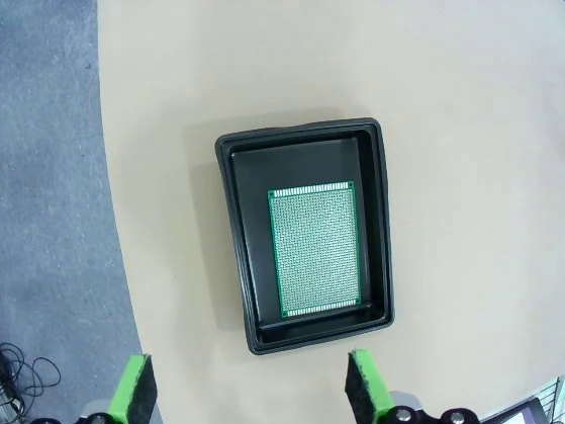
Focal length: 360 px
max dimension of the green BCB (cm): 11.7
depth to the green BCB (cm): 32.7
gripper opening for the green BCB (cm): 7.7
